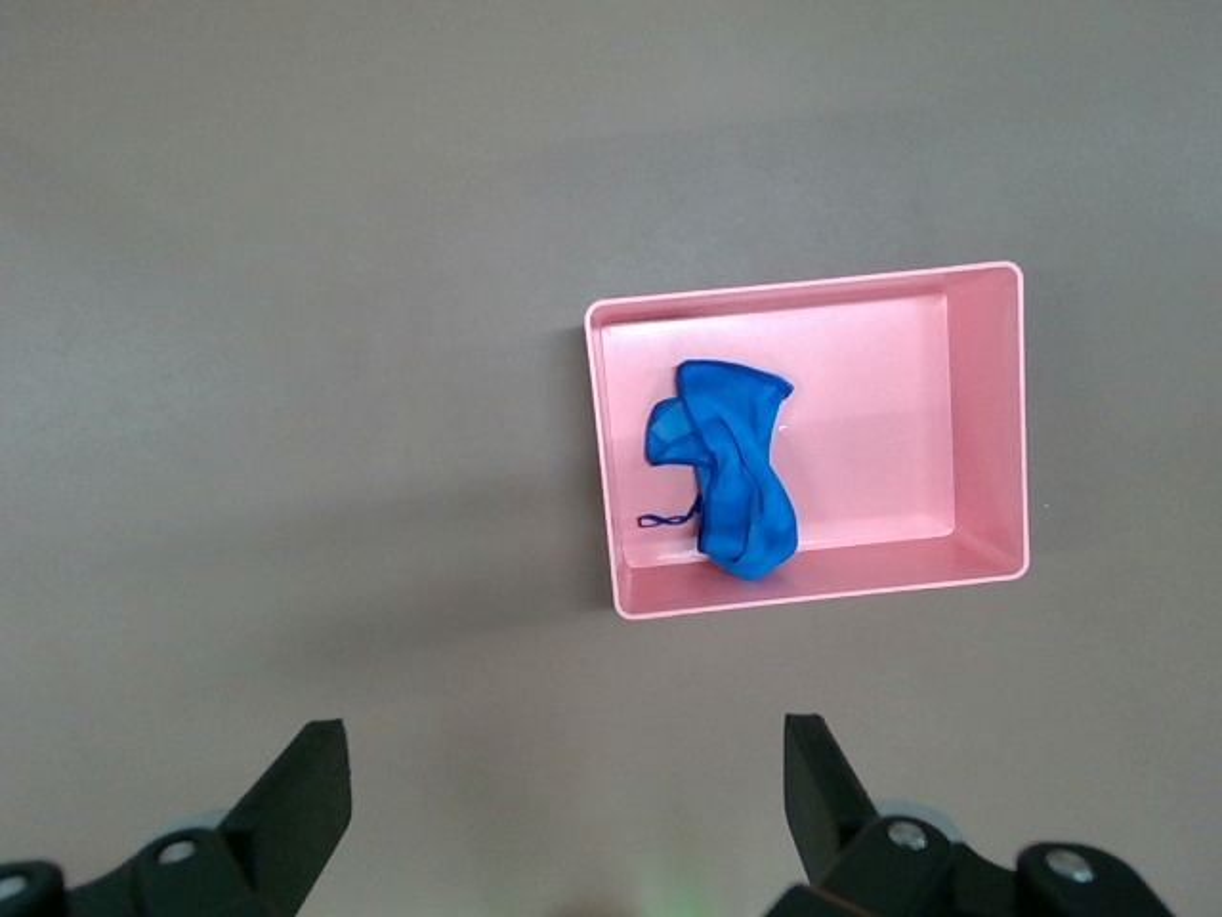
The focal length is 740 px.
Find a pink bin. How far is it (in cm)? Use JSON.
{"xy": [982, 423], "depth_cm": 59.3}
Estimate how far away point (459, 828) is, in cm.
69.6
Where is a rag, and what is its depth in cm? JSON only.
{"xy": [724, 465], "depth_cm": 61.3}
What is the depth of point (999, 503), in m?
0.582
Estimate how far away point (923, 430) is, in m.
0.643
